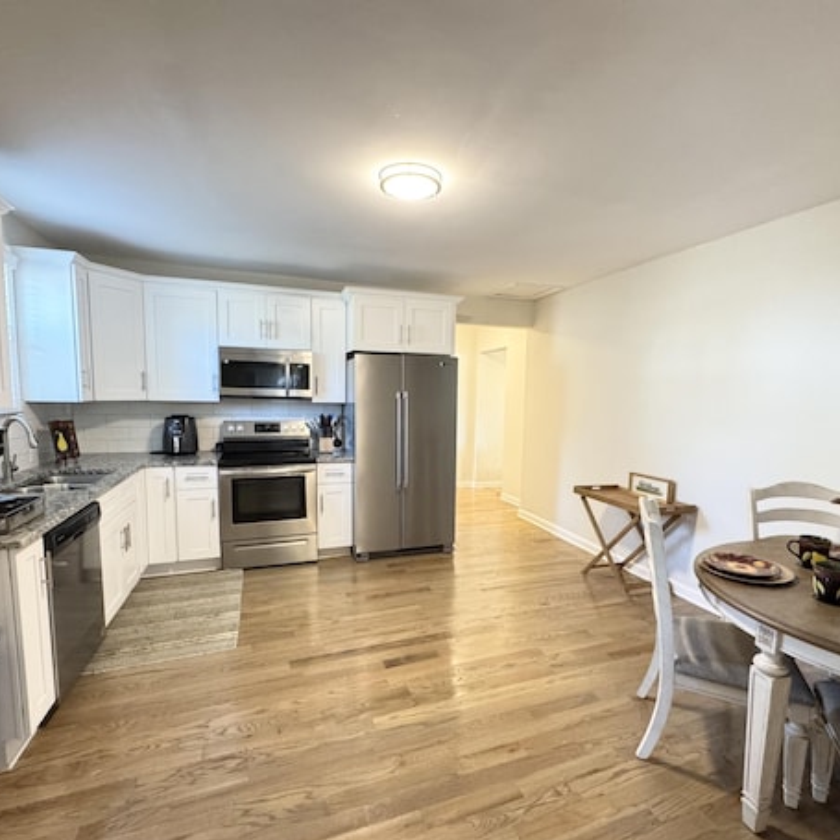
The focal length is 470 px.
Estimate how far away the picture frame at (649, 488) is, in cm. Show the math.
Edges: (627, 481), (676, 493)
Physical size ≈ 39.7 cm
Apparent size = √((676 − 627)² + (493 − 481)²) = 50 px
Distance from the camera = focal length × physical size ÷ apparent size = 470 × 39.7 ÷ 50 = 373.2 cm
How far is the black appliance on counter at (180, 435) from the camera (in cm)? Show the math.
Edges: (180, 414), (180, 456)
Physical size ≈ 35.3 cm
Apparent size = 456 − 414 = 42 px
Distance from the camera = focal length × physical size ÷ apparent size = 470 × 35.3 ÷ 42 = 395.0 cm
